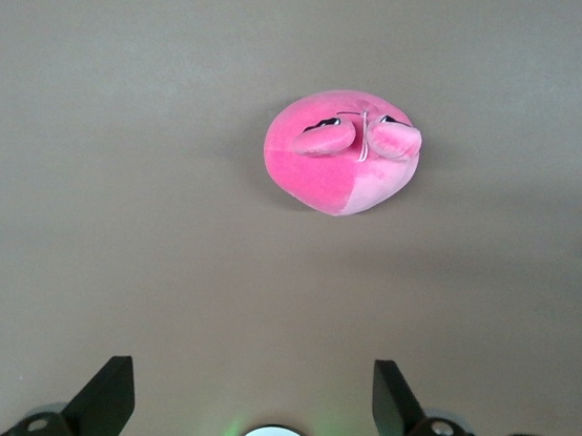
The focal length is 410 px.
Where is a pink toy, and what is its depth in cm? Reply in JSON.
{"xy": [343, 148], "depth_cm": 38.7}
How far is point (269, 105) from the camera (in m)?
0.564
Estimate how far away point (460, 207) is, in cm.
57.3
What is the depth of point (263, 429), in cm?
69.6
